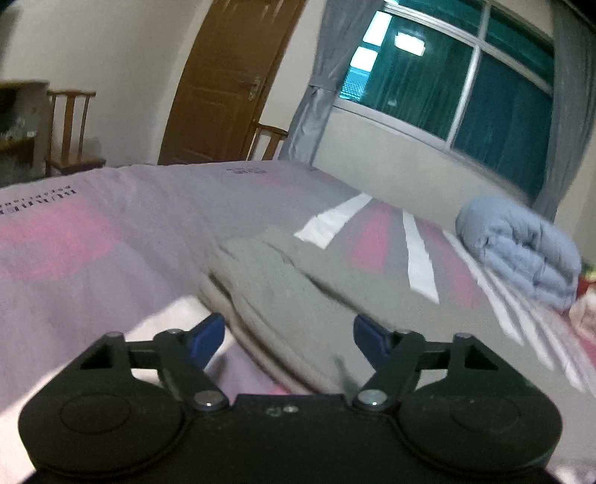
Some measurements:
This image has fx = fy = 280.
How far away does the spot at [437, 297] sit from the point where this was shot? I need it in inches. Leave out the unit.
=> 15.3
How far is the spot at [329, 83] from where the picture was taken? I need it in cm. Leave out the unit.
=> 144.9
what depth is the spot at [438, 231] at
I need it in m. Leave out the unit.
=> 1.003
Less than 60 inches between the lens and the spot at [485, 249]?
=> Yes.
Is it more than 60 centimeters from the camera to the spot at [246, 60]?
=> Yes.
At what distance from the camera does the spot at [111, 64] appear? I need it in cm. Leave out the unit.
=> 123.9
